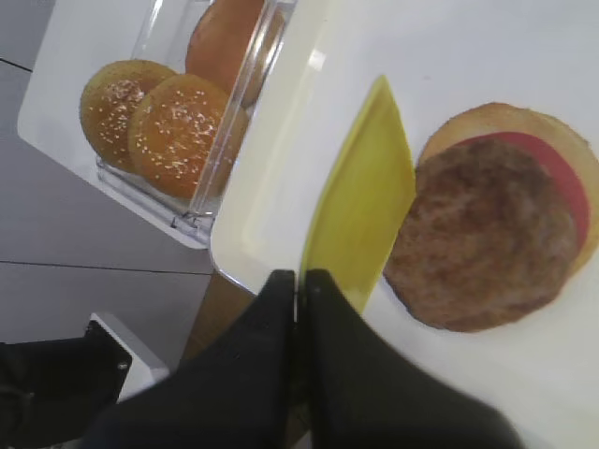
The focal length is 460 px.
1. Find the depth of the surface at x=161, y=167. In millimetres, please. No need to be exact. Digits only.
335
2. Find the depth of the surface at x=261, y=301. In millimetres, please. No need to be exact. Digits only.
97
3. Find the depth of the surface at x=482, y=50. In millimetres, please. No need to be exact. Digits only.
267
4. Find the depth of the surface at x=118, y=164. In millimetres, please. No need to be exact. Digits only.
373
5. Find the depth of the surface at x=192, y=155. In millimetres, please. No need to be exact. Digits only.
330
